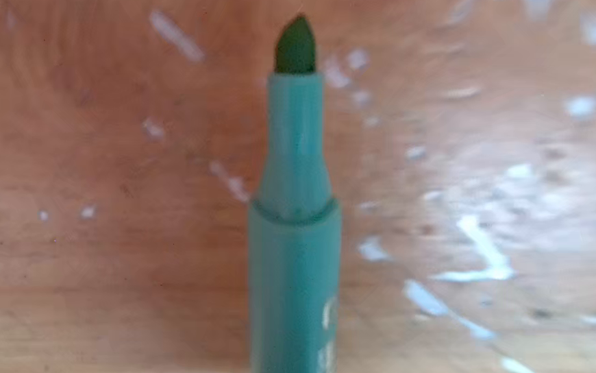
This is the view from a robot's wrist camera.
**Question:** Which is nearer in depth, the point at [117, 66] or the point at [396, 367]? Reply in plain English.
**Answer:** Out of the point at [117, 66] and the point at [396, 367], closest to the camera is the point at [117, 66].

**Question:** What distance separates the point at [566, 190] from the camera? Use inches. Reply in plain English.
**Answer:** Relative to the camera, the point at [566, 190] sits at a depth of 3.7 in.

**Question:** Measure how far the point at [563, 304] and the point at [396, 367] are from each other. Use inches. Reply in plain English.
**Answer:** The Euclidean distance from the point at [563, 304] to the point at [396, 367] measures 1.5 in.

